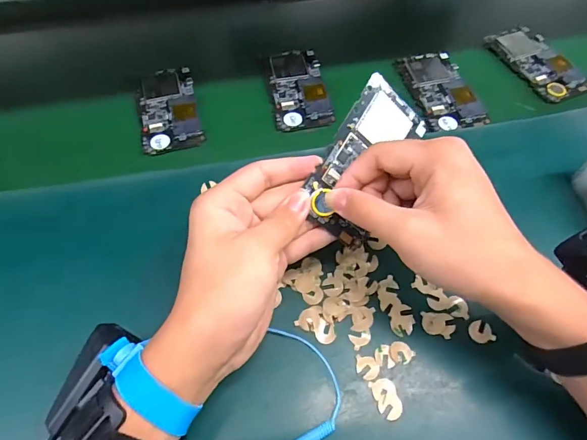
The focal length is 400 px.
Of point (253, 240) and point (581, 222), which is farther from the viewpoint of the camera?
point (581, 222)

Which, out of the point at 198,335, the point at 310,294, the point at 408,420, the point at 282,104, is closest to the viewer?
the point at 198,335

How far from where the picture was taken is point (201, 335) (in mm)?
225

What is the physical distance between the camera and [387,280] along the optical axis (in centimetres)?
33.6

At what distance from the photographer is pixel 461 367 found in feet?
1.013

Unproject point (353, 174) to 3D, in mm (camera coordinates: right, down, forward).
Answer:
(42, -31, 276)

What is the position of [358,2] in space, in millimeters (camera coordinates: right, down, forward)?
(158, -526, 961)

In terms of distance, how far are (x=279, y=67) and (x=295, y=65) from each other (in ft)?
0.066

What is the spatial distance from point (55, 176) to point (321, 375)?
105.8cm

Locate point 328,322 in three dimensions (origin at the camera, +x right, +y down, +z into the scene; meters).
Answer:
(0.028, 0.083, 0.321)

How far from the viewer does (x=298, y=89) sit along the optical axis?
45.7cm

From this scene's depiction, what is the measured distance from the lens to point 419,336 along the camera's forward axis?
1.048 feet

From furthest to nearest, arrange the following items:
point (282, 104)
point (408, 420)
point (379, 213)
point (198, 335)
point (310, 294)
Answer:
1. point (282, 104)
2. point (310, 294)
3. point (408, 420)
4. point (379, 213)
5. point (198, 335)

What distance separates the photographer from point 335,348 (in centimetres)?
31.4

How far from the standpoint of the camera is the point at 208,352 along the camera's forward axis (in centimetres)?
22.7

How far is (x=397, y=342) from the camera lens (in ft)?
1.038

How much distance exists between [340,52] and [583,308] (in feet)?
3.135

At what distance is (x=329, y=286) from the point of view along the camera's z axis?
0.337 meters

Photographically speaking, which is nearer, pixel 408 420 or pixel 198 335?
pixel 198 335

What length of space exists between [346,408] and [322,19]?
964mm

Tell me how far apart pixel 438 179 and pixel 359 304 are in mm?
134

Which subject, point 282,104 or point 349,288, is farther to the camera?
point 282,104

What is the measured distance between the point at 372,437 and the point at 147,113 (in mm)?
386
